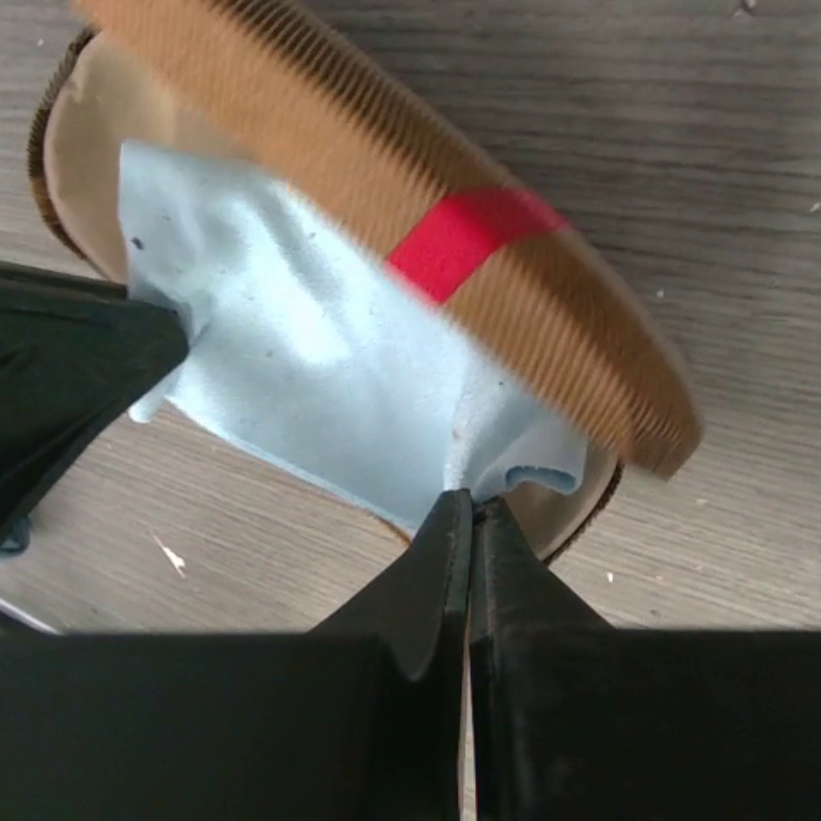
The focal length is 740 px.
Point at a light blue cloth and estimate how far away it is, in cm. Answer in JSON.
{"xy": [329, 377], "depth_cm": 15.9}
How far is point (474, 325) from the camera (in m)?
0.093
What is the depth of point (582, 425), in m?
0.095
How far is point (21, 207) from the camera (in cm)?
24.3
